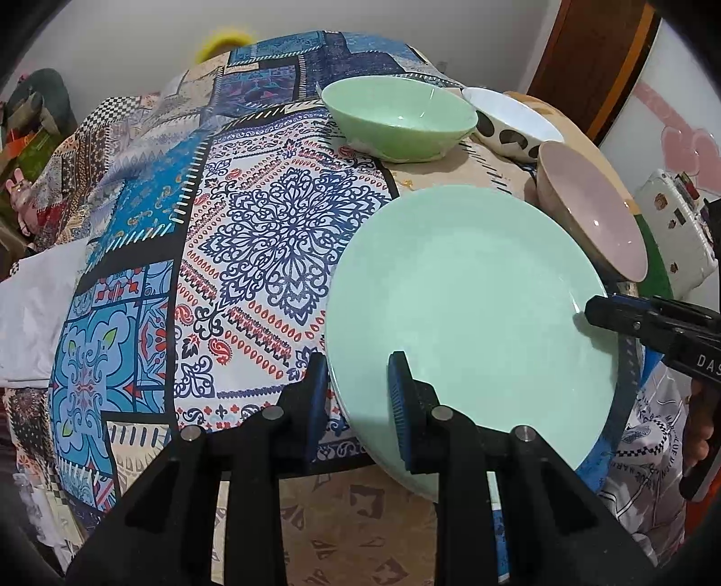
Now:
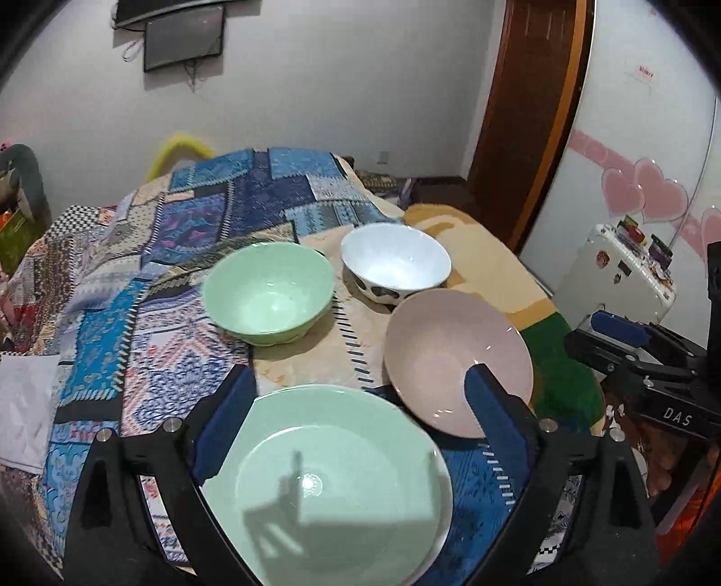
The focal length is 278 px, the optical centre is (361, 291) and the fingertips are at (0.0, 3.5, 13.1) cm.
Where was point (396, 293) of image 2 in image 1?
[526, 141]
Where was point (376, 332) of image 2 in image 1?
[510, 173]
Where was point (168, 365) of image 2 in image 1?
[258, 185]
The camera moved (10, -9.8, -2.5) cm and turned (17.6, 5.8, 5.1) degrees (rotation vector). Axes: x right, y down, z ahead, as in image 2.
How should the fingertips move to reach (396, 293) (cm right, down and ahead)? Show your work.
Same point in image 1: (526, 141)
Lens distortion: too large to triangulate
Depth by eye ≈ 30.7 cm
Right of the camera = (x - centre x) × depth / focal length = (396 - 361) × 30.7 / 278 = 3.9 cm
Down from the camera = (y - centre y) × depth / focal length = (293 - 291) × 30.7 / 278 = 0.2 cm
From the fingertips = (right, down, depth) - fingertips = (3.9, 0.2, 30.7) - (0.0, 3.5, 13.1) = (3.9, -3.3, 17.6) cm
Is that point where the fingertips would close? no
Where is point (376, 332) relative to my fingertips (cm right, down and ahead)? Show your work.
Same point in image 1: (510, 173)
Lens distortion: too large to triangulate
Depth by eye ≈ 29.6 cm
Right of the camera = (x - centre x) × depth / focal length = (376 - 361) × 29.6 / 278 = 1.6 cm
Down from the camera = (y - centre y) × depth / focal length = (332 - 291) × 29.6 / 278 = 4.4 cm
From the fingertips = (right, down, depth) - fingertips = (1.6, 4.4, 29.6) - (0.0, 3.5, 13.1) = (1.6, 0.9, 16.5) cm
Is that point where the fingertips would close? no
